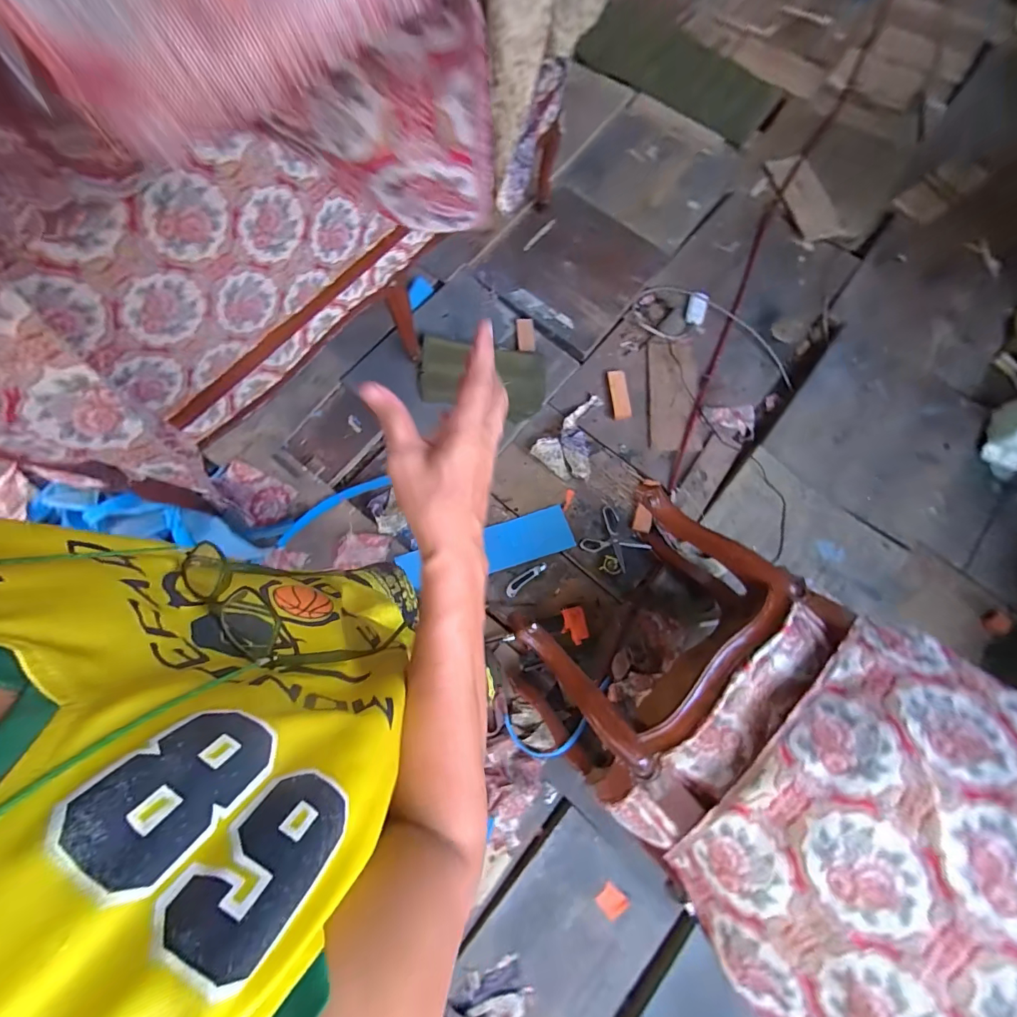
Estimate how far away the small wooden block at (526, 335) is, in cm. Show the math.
Edge pixels: (524, 318), (526, 352)
True size parallel to the image plane: about 12.0 cm
Apparent size = sqrt((526 - 524)^2 + (352 - 318)^2) = 34 px
Focal length: about 440 px
Depth = focal length * true size / apparent size = 440 * 12.0 / 34 = 155.3 cm
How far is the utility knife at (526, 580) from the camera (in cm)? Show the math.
Edge pixels: (506, 596), (545, 563)
True size parallel to the image plane: about 15.6 cm
Apparent size = sqrt((545 - 506)^2 + (596 - 563)^2) = 51 px
Depth = focal length * true size / apparent size = 440 * 15.6 / 51 = 134.6 cm
